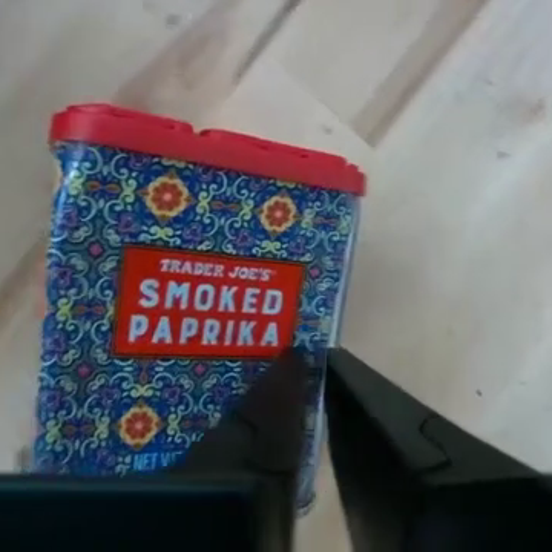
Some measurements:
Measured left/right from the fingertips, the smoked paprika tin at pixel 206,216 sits 2 cm left.
